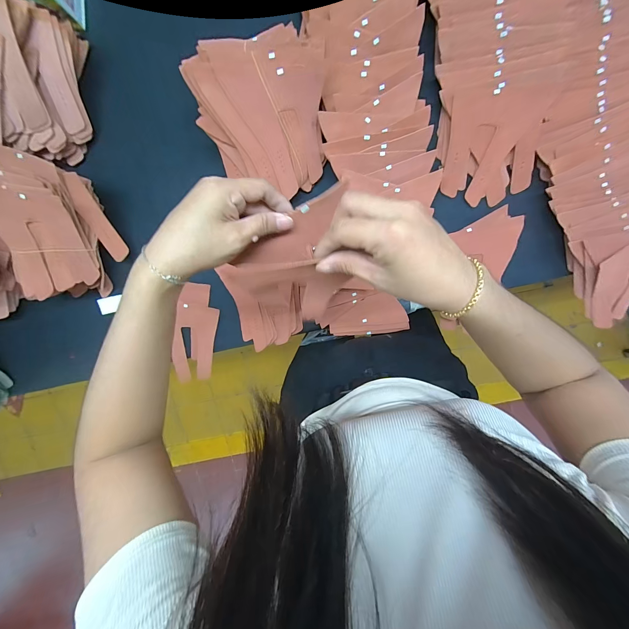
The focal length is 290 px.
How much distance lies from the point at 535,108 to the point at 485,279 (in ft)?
1.38

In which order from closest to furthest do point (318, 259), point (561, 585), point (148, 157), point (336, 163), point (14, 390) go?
1. point (561, 585)
2. point (318, 259)
3. point (336, 163)
4. point (148, 157)
5. point (14, 390)

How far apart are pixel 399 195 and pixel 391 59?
19.6 centimetres

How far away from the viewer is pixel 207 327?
573 millimetres

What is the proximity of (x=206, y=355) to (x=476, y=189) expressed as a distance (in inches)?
23.27

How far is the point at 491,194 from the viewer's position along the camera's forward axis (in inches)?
20.01

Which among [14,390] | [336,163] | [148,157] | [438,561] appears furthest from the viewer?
[14,390]

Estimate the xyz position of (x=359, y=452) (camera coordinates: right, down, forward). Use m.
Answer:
(0.038, 0.116, 0.242)

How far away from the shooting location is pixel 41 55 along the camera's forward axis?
0.42 meters

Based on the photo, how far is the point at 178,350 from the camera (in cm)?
57.7

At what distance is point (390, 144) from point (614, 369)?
1.70m

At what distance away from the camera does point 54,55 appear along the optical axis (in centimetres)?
43.1

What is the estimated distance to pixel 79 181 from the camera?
17.89 inches

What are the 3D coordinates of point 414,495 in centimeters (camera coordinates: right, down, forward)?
(7.0, 12.6, 20.1)

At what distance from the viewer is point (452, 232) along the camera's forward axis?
1.739 feet

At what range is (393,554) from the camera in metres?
0.17

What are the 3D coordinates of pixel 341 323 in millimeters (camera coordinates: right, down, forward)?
(52, 17, 556)

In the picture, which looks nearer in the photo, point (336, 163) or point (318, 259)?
point (318, 259)

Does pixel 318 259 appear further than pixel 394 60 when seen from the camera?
No

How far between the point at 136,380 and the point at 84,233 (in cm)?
37.8

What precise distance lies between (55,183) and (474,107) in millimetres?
657

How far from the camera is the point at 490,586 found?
146 mm

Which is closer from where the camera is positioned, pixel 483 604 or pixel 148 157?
pixel 483 604
